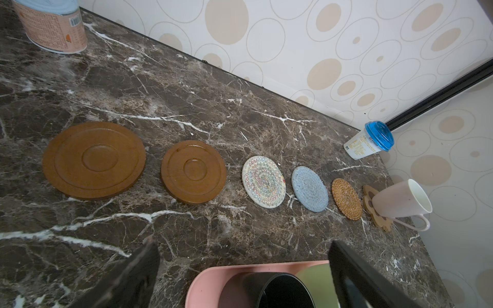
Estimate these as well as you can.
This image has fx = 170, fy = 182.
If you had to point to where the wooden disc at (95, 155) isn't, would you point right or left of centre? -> Right
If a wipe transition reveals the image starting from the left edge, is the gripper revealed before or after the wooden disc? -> After
